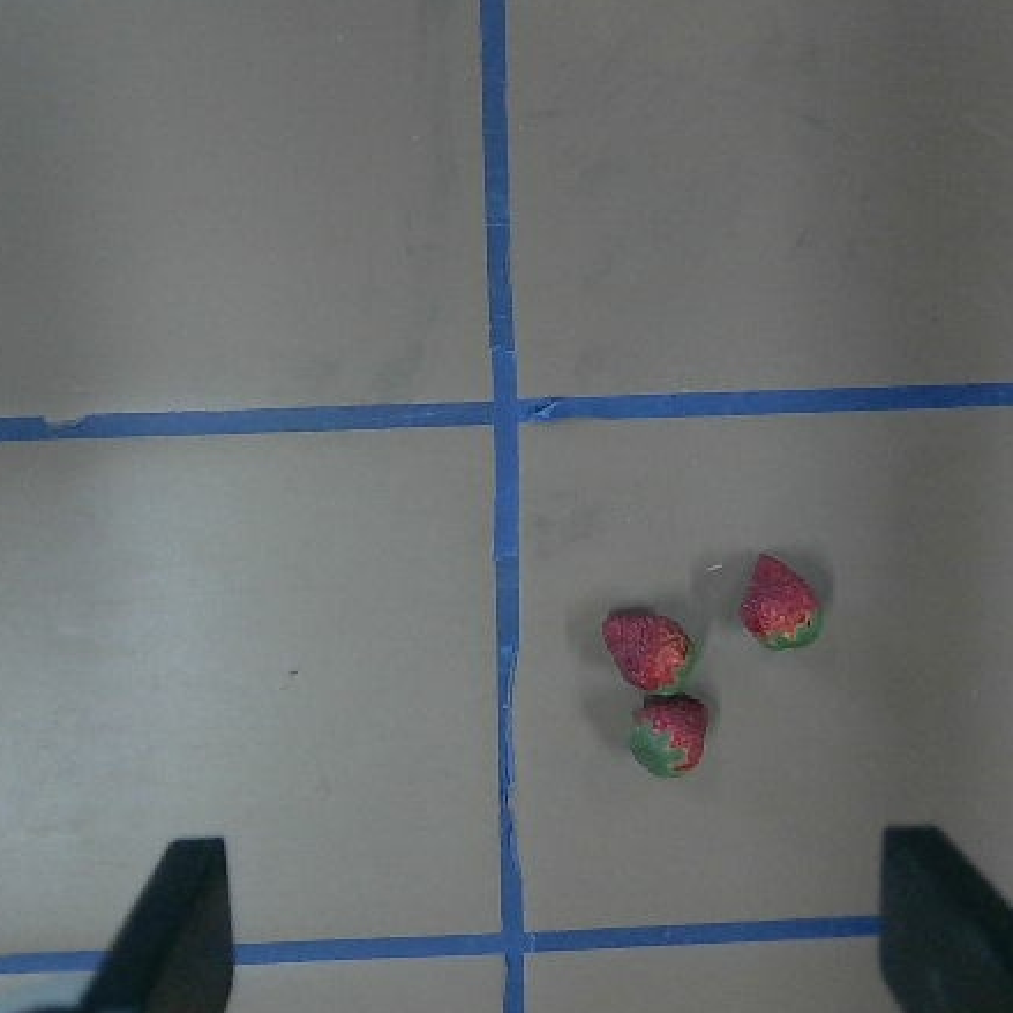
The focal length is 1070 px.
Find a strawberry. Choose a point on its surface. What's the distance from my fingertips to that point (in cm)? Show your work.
Where the fingertips would meet: pixel (548, 857), depth ≈ 16.0 cm
Strawberry: pixel (778, 608), depth ≈ 43.4 cm
Ahead = object depth - fingertip depth = 43.4 - 16.0 = 27.4 cm
Right of the fingertips ≈ 11.4 cm
Down from the fingertips ≈ -0.3 cm
Straight-line distance = √(ahead² + right² + down²) = √(27.4² + 11.4² + (-0.3)²) = 29.7 cm
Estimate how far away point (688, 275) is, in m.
0.440
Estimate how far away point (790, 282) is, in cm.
44.2
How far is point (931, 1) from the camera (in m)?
0.426
